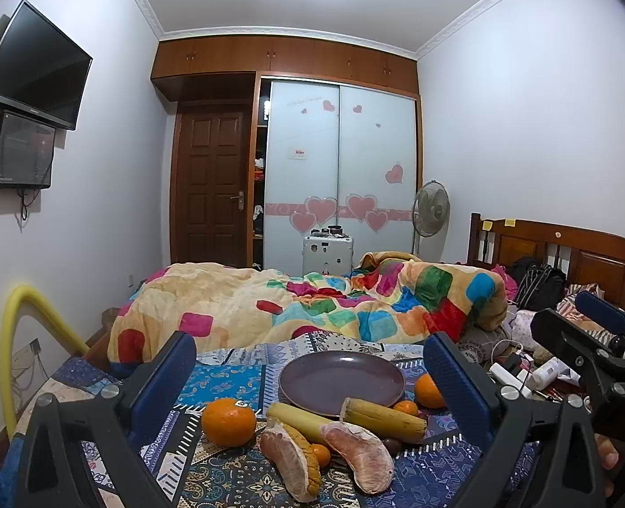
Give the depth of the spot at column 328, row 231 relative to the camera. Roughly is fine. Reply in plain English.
The image puts the spot at column 328, row 231 at a depth of 211 cm.

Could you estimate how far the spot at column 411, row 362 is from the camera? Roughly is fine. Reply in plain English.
The depth of the spot at column 411, row 362 is 46 cm.

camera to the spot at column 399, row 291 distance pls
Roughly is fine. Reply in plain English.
The spot at column 399, row 291 is at a depth of 101 cm.

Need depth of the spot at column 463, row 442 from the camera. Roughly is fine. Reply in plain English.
The image puts the spot at column 463, row 442 at a depth of 25 cm.

